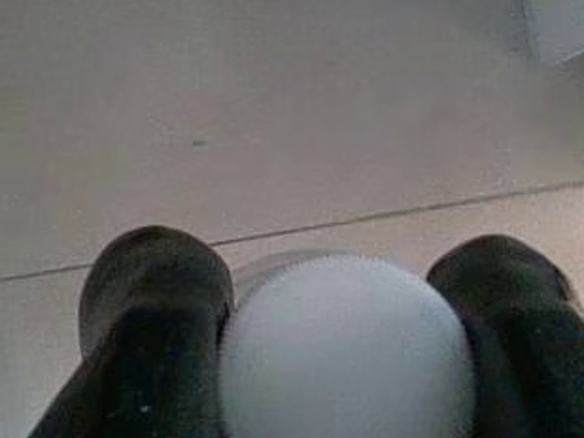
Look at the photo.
What's the depth of the surface at x=352, y=146 in this frame (meters)?
0.669
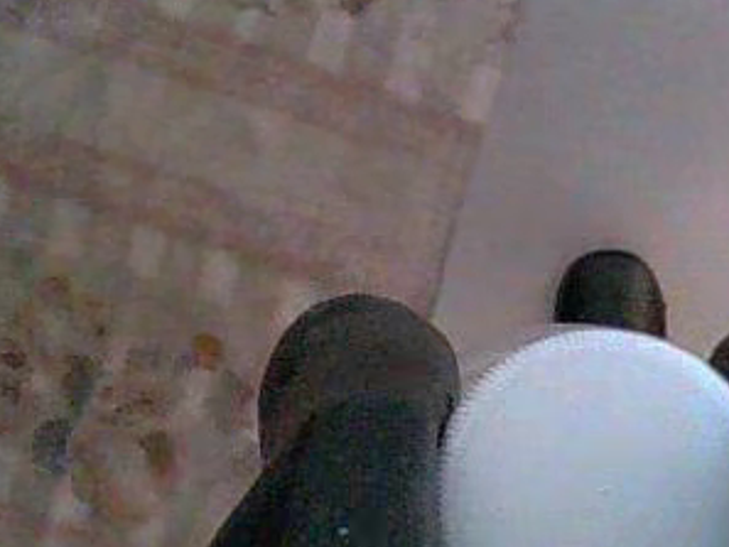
What's the depth of the white cap at pixel x=605, y=501 in this frame (meters)?
0.078
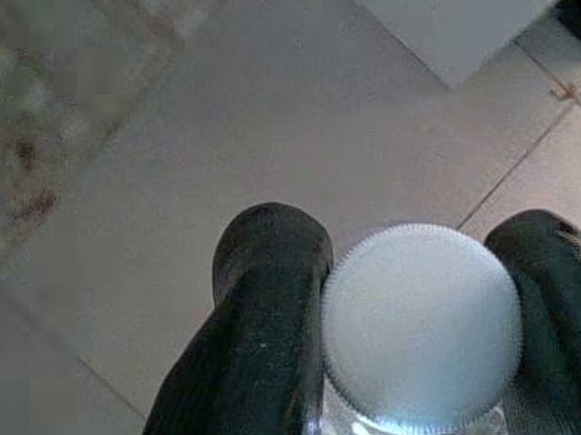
What's the depth of the white screw cap at pixel x=423, y=330 in this frame (meters)?
0.080
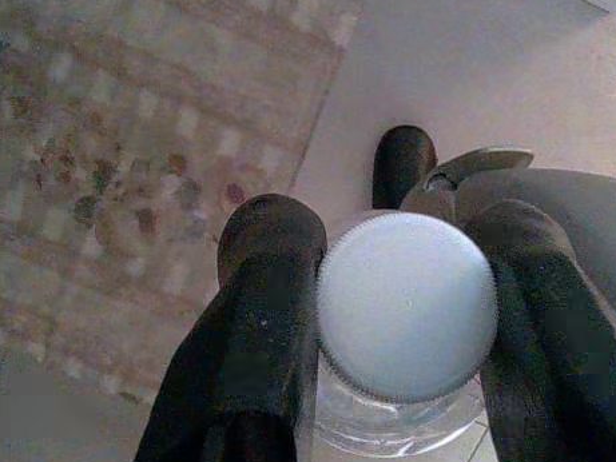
What's the depth of the white-capped bottle at pixel x=406, y=307 in this frame (meters)?
0.078
